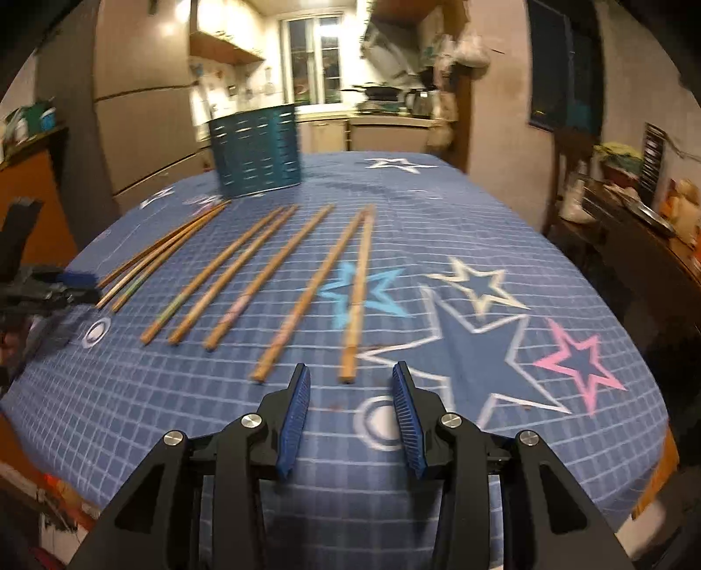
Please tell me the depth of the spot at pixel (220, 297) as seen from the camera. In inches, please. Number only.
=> 7.5
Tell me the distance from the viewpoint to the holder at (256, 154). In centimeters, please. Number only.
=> 35.9
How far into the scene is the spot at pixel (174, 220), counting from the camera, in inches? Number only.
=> 13.8
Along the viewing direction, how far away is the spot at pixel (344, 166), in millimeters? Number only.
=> 497
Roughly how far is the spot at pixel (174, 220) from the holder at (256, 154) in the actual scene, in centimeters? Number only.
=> 16.8
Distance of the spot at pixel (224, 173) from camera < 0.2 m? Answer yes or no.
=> no
